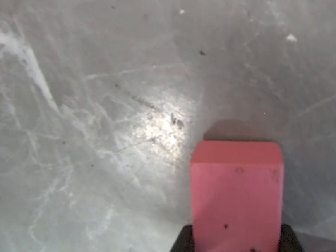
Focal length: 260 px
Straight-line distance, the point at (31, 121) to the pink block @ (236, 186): eighty millimetres.
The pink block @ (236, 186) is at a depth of eighty millimetres.
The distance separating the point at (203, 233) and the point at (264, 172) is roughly twenty-eight millimetres.
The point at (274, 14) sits seventy-four millimetres from the camera.
